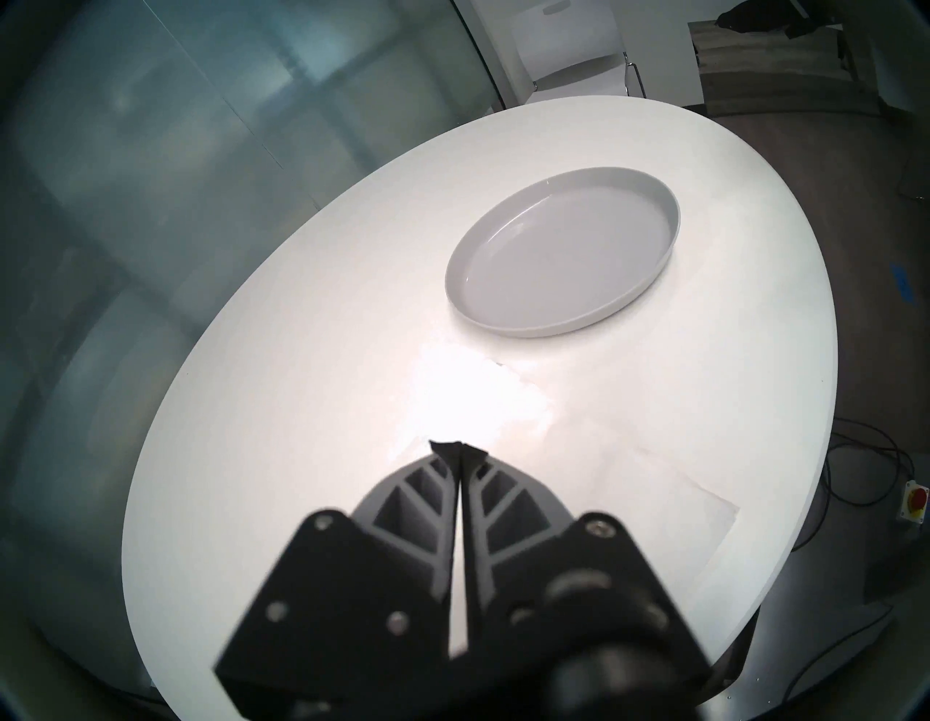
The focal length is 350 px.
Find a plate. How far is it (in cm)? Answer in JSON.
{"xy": [559, 251], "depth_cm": 28.0}
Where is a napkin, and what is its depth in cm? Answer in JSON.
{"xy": [643, 504], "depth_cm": 15.3}
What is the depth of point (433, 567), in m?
0.066
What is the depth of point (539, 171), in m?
0.380
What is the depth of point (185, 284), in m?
0.711
